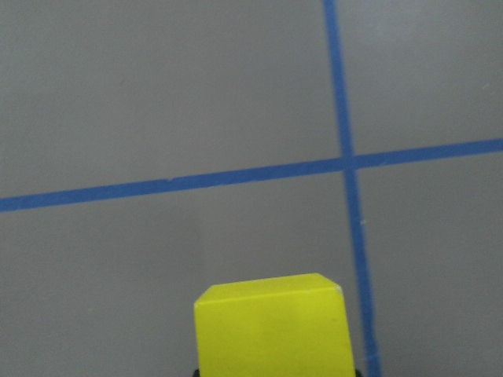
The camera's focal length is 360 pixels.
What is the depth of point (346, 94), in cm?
28.2
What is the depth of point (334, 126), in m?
0.28
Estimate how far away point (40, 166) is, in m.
0.27
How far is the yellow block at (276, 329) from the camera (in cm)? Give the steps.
Actual size ≈ 5.4 cm
Edges: (197, 337), (347, 323)
Size in the image = √((347 − 197)² + (337 − 323)²) = 151 px
Distance = focal length × actual size / size in the image = 360 × 5.4 / 151 = 12.9 cm
